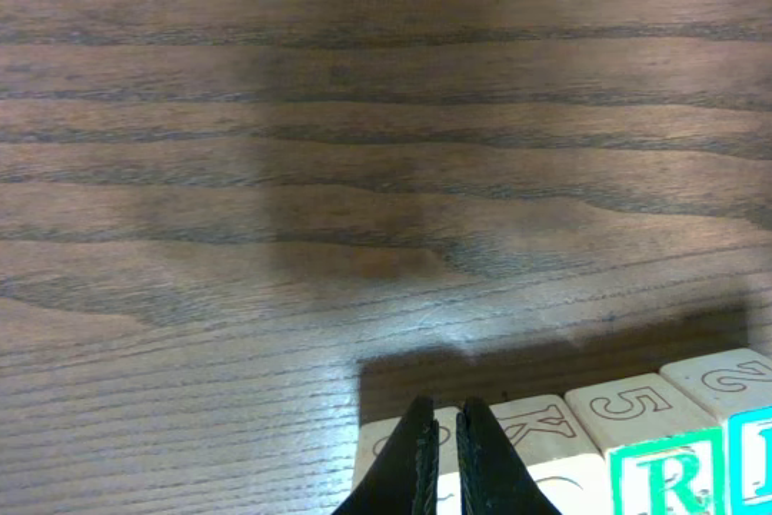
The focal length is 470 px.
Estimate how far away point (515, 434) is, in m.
0.121
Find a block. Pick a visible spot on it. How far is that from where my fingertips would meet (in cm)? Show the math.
Where the fingertips would meet: at (440, 422), depth ~ 9.5 cm
Block: at (656, 434), depth ~ 11.3 cm
Ahead = object depth - fingertip depth = 11.3 - 9.5 = 1.8 cm
Right of the fingertips ~ 5.3 cm
Down from the fingertips ~ 0.9 cm
Total distance = sqrt(ahead**2 + right**2 + down**2) = sqrt(1.8**2 + 5.3**2 + 0.9**2) = 5.7 cm
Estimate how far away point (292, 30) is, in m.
0.113
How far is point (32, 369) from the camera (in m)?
0.121
